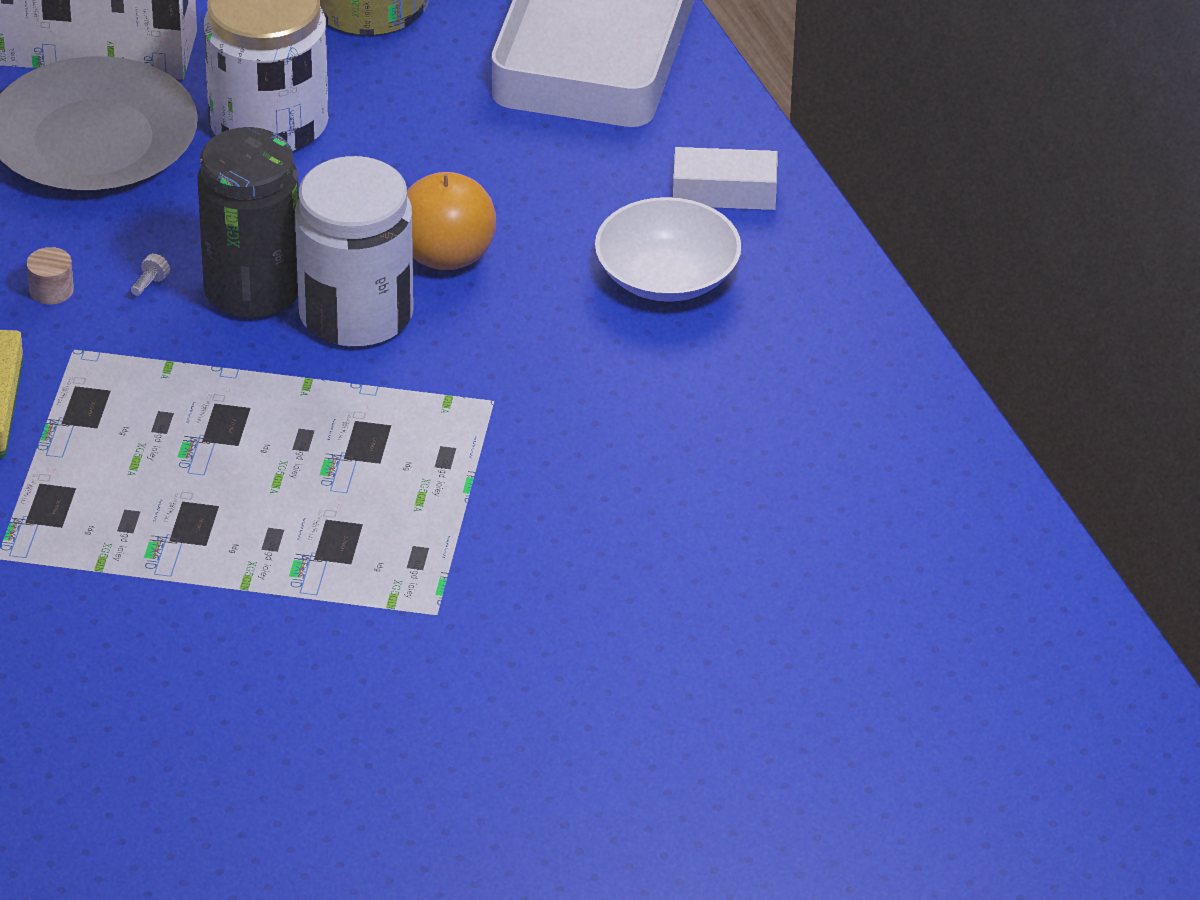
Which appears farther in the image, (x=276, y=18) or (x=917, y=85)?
(x=917, y=85)

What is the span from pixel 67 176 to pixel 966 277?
754mm

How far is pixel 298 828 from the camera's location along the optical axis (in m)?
2.96

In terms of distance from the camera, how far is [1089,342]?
139.50 inches

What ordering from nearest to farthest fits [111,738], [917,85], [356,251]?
[111,738] → [356,251] → [917,85]

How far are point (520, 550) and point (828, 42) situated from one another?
86.7 cm

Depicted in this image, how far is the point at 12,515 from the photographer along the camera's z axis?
315.6cm

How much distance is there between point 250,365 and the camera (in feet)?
10.72

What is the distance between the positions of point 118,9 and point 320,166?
29.2 cm

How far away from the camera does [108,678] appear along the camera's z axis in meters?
3.05

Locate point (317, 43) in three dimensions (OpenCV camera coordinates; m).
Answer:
(-0.203, -0.291, 3.383)

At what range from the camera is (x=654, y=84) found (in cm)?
345.0

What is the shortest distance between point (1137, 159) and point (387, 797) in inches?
30.82

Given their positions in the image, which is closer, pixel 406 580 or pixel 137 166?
pixel 406 580

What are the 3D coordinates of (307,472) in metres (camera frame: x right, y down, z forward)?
(-0.198, 0.015, 3.190)

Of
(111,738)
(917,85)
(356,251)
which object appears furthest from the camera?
(917,85)

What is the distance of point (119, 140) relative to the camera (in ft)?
11.27

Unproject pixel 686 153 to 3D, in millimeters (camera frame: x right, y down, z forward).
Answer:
(62, -214, 3398)

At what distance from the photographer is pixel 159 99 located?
3.46m

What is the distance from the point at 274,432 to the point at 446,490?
13.1 cm

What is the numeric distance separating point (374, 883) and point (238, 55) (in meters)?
0.72

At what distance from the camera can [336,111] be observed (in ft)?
11.38

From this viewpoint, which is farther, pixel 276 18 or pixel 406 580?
pixel 276 18
